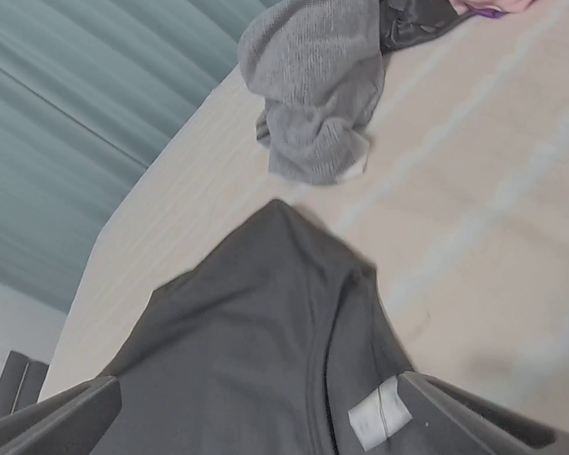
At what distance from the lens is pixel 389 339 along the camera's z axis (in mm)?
158

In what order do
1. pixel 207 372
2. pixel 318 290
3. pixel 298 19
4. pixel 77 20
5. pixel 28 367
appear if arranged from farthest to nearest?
pixel 28 367, pixel 77 20, pixel 298 19, pixel 207 372, pixel 318 290

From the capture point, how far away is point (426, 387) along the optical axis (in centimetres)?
7.9

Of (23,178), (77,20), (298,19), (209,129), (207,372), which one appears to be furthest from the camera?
(23,178)

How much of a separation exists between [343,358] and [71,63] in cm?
162.3

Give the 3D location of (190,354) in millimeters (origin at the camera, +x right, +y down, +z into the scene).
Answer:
(-87, 120, 265)

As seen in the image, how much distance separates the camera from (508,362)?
0.11 metres

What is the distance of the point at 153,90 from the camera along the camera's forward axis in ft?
4.21

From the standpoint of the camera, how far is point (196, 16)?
1135 mm

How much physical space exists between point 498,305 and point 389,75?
0.829 ft

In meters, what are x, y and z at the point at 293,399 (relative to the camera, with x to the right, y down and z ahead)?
(0.007, 0.105, 0.173)

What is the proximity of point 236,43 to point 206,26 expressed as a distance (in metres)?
0.16

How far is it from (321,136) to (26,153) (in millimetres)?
1813

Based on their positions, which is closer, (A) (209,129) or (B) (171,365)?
(B) (171,365)

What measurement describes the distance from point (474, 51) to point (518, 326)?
0.23 m

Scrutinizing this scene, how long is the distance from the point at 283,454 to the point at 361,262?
0.420 feet

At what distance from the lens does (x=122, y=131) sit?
136.7 cm

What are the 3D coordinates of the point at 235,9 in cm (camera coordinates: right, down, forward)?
(-19.5, -96.1, 115.5)

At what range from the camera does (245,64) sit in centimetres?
30.5

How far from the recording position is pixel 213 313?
26.3 cm

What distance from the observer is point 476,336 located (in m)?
0.13

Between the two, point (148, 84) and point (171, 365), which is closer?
point (171, 365)
